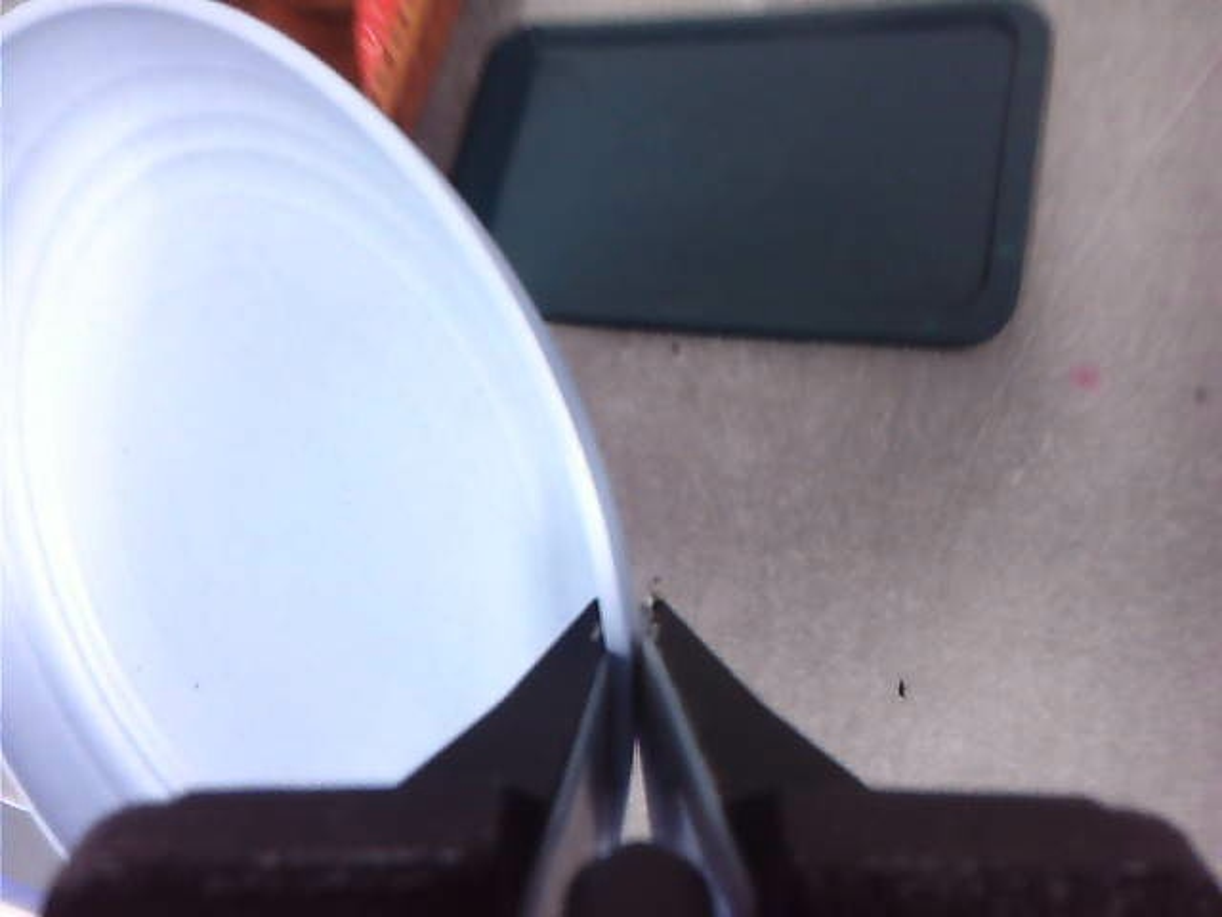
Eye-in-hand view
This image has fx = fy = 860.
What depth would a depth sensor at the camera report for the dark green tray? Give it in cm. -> 37.0 centimeters
